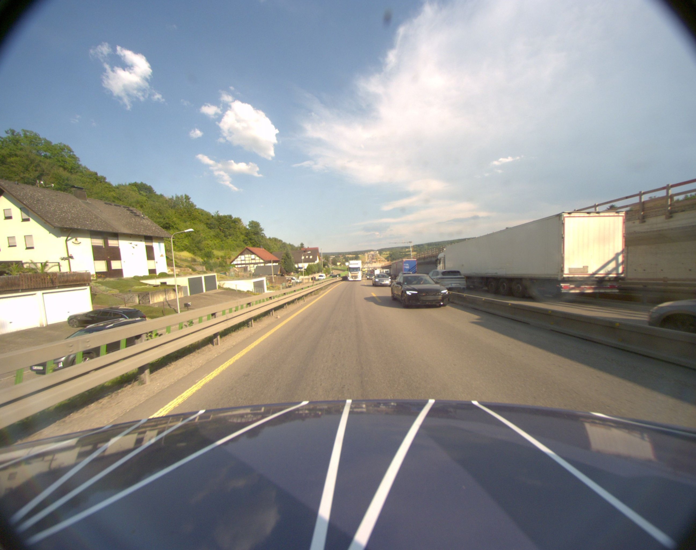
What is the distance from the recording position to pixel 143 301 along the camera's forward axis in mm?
24282

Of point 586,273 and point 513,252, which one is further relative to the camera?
point 513,252

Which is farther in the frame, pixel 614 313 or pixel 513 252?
pixel 513 252

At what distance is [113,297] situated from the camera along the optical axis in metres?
23.1

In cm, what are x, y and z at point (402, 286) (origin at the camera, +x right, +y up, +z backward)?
(265, -42, -1230)

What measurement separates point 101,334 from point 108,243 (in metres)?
24.0

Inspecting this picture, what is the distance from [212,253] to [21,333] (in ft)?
169

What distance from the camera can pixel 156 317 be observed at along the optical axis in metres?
20.0

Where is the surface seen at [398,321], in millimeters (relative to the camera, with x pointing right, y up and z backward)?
(1662, -1479, -8208)

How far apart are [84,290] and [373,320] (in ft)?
82.0

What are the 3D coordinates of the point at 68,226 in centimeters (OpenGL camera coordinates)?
(-2815, 516, -2449)

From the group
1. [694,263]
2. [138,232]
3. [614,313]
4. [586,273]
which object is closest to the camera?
[614,313]

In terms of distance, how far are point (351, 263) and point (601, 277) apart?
38456 mm

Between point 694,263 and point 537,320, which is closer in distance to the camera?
point 537,320

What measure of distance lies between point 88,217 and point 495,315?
40.4 meters

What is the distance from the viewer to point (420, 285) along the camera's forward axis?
39.4 ft

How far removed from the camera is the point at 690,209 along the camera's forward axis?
11352mm

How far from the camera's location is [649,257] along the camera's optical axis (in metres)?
13.9

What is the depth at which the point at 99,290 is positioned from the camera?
24687mm

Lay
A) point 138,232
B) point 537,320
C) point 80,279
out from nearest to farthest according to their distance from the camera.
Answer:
point 537,320 → point 80,279 → point 138,232

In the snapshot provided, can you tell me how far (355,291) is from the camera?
2108cm

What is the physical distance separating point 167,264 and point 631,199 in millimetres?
49830

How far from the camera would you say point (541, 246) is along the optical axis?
38.2 feet
